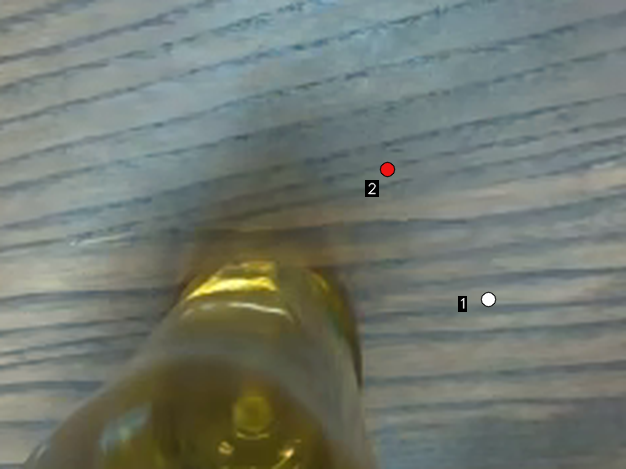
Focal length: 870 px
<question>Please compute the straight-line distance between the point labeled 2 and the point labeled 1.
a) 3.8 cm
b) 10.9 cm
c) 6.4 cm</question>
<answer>a)</answer>
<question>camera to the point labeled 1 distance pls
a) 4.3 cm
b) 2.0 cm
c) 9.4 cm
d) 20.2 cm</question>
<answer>d)</answer>
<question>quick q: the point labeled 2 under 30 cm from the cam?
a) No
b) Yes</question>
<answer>b)</answer>
